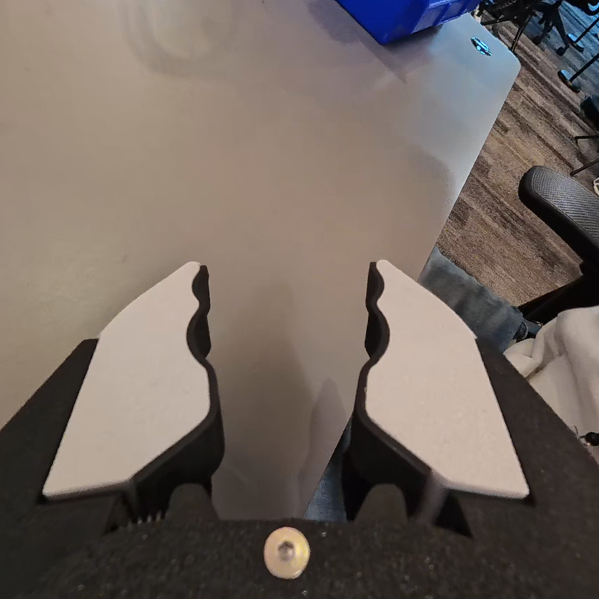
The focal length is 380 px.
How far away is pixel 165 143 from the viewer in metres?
0.200

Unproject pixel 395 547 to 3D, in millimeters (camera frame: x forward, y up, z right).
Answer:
(50, -33, 13)

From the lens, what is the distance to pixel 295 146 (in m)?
0.246

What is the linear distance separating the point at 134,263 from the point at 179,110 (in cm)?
10.7

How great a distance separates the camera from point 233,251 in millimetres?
190

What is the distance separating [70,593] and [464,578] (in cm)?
4.8

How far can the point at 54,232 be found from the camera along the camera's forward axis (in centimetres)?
15.5

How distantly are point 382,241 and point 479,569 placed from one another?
210 mm

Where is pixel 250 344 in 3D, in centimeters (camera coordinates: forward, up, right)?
(17.3, -2.0, -2.3)

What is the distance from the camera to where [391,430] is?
7.0 cm

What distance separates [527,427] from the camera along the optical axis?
0.233ft

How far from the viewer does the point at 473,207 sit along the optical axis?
1.657 meters

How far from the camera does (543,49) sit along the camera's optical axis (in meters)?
3.322

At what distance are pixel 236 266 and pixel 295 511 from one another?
0.365 feet

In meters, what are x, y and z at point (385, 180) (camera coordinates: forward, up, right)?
(0.275, 0.088, 0.063)

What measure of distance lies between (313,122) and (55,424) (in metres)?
0.253

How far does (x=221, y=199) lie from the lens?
0.201 metres

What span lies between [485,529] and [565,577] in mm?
10
